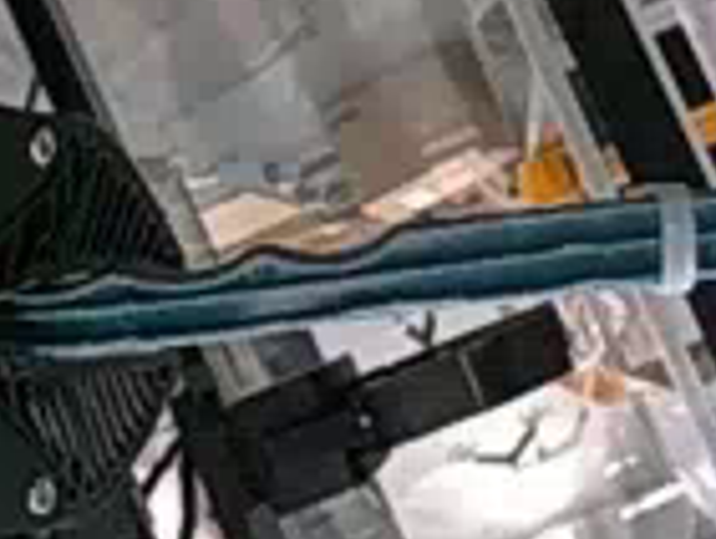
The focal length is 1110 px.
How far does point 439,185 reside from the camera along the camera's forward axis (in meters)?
0.796

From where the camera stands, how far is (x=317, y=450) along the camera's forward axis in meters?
0.468

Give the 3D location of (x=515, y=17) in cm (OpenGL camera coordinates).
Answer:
(10.4, 16.2, -71.1)

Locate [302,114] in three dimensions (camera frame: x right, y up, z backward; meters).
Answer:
(-0.039, 0.118, -0.870)

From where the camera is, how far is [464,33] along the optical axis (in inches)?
29.69

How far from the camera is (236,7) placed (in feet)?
2.948

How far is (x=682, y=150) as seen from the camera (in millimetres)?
624

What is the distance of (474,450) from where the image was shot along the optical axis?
0.797 meters

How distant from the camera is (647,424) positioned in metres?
0.676

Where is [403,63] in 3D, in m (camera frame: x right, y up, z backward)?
(0.036, 0.147, -0.804)

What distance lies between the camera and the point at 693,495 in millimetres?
660

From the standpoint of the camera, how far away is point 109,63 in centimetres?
99.2
